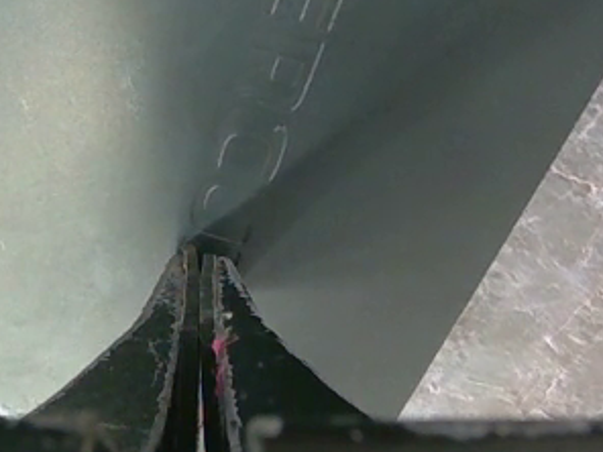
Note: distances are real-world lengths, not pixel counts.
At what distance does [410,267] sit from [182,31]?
2.41 inches

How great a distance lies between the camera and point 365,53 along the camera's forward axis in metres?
0.128

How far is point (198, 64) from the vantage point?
12.8 cm

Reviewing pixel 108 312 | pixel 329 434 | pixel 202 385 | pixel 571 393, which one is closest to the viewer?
pixel 329 434

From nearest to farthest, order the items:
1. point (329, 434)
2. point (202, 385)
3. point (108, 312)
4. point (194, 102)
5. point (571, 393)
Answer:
point (329, 434) → point (202, 385) → point (194, 102) → point (108, 312) → point (571, 393)

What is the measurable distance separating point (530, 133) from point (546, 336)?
7.3 centimetres

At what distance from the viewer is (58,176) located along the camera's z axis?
0.458ft

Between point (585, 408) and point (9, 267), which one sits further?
point (585, 408)

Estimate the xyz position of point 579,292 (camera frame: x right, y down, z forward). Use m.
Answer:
(0.061, 0.014, 0.187)

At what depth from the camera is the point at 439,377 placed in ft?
0.662

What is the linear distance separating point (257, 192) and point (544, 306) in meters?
0.082

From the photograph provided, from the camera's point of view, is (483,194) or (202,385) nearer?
(202,385)

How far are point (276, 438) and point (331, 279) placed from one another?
0.119m

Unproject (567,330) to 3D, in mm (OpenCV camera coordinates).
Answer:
(61, 24, 193)

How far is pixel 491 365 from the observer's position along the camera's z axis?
200mm

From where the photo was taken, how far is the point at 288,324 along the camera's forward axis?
0.160 metres

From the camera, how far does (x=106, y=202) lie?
0.469ft

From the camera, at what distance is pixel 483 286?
0.186 metres

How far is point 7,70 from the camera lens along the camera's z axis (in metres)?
0.128

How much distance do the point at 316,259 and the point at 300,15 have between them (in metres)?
0.047

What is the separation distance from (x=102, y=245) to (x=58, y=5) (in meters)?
0.047

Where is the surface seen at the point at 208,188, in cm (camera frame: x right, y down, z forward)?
(-1.7, -0.7, 14.1)

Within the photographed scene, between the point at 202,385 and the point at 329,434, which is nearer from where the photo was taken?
the point at 329,434
